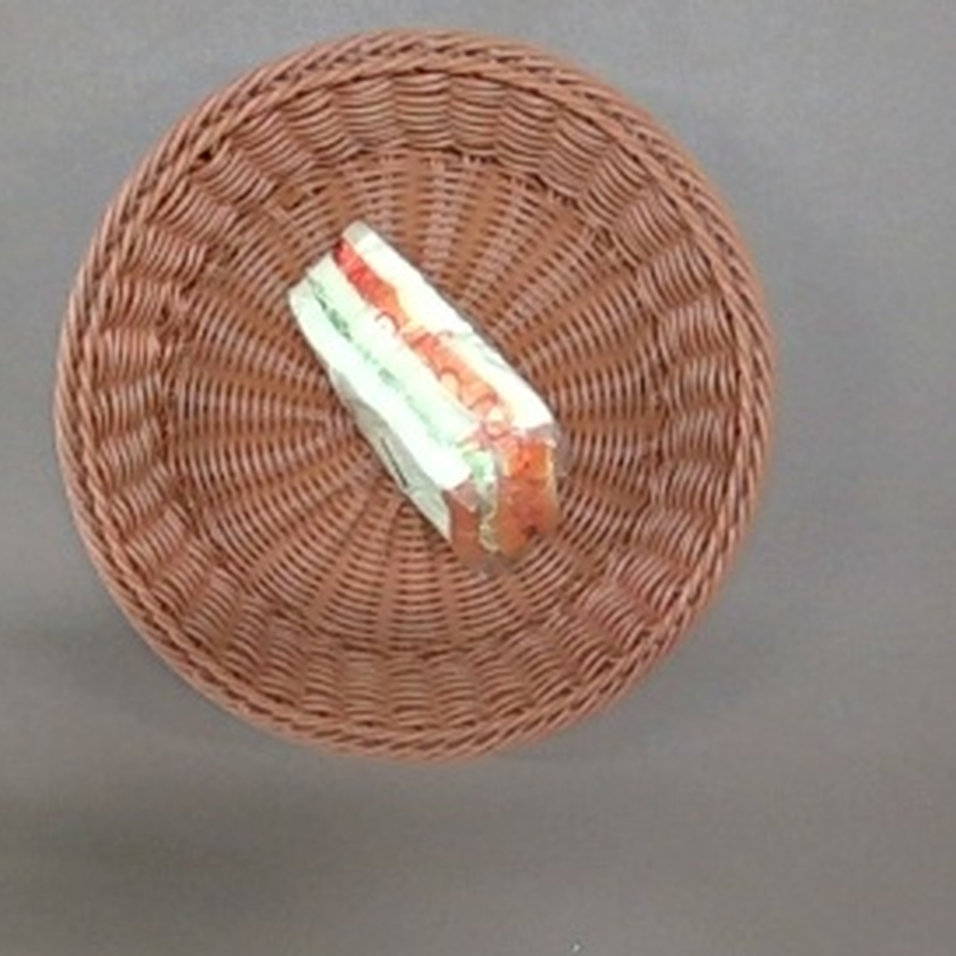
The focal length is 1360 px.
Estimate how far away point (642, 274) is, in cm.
57.5
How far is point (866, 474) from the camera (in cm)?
61.0
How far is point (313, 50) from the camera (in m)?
0.520
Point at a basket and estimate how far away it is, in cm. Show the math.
Position in the image: (243, 520)
Opposite edges: (414, 33), (414, 758)
Apparent span = 758 - 33 = 725 px
Real span ~ 29.2 cm
Distance = focal length * real span / apparent span = 1360 * 29.2 / 725 = 54.8 cm
